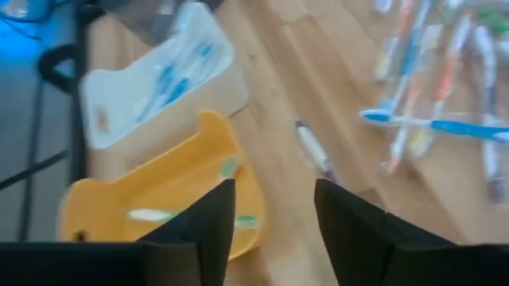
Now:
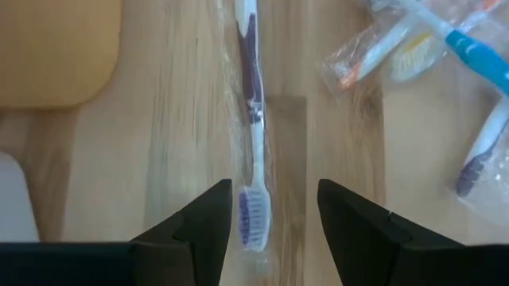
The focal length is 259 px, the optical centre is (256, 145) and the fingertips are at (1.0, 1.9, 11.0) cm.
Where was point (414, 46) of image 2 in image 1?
[416, 137]
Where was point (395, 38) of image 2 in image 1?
[403, 137]
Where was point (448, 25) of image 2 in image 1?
[429, 120]
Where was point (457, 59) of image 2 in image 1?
[445, 133]
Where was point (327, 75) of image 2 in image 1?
[379, 171]
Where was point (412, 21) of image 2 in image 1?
[407, 125]
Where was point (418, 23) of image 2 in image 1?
[410, 126]
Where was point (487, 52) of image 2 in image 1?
[459, 124]
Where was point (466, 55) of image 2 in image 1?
[447, 130]
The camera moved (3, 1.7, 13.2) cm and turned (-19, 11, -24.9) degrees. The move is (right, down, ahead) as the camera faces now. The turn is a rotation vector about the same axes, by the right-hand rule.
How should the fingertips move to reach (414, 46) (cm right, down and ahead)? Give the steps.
Same point in image 1: (416, 137)
Lens distortion: small
With the camera's turn undone = (416, 137) rotated by (19, -11, 24.9) degrees = (365, 110)
Disparity in y = 110 - 46 = 64 px
Pixels from centre = 110 - 145 = -35 px
Depth = (focal length * move down - pixels from centre * move ahead) / disparity = (259 * 1.7 - (-35) * 13.2) / 64 = (440.3 - (-462)) / 64 = 902.3 / 64 = 14.1 cm
Right of the camera ~ 8.8 cm
Down from the camera ~ -5.5 cm
Offset = (right, down, depth) - fingertips = (8.8, -5.5, 14.1) - (1.0, 1.9, 11.0) = (7.8, -7.4, 3.1) cm
Is that point where the fingertips would close? no
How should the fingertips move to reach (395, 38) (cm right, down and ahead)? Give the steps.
Same point in image 1: (403, 137)
Lens distortion: small
With the camera's turn undone = (403, 137) rotated by (19, -11, 24.9) degrees = (355, 105)
Disparity in y = 105 - 38 = 67 px
Pixels from centre = 105 - 145 = -40 px
Depth = (focal length * move down - pixels from centre * move ahead) / disparity = (259 * 1.7 - (-40) * 13.2) / 67 = (440.3 - (-528)) / 67 = 968.3 / 67 = 14.5 cm
Right of the camera ~ 8.0 cm
Down from the camera ~ -6.0 cm
Offset = (right, down, depth) - fingertips = (8.0, -6.0, 14.5) - (1.0, 1.9, 11.0) = (7.0, -7.9, 3.5) cm
Is that point where the fingertips would close? no
